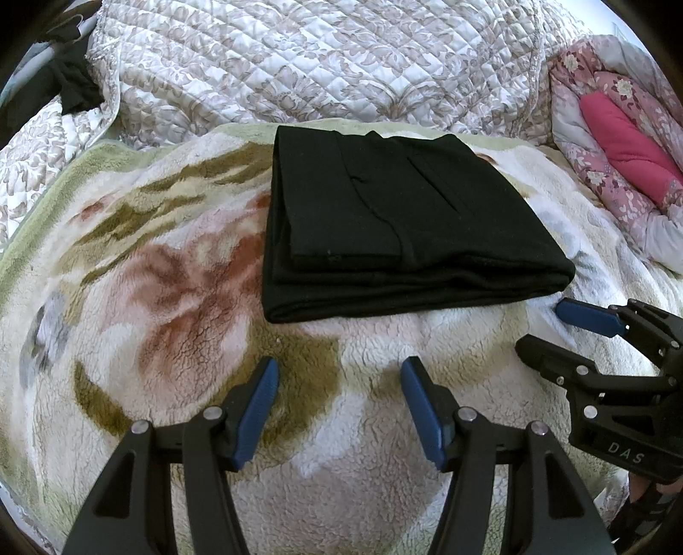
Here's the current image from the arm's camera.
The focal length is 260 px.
Find a fluffy floral blanket. Give the pixel, then the depth in m. (170, 299), 0.155 m
Compute the depth of the black pants near (397, 222) in camera coordinates. (Unit: m) 0.136 m from the camera.
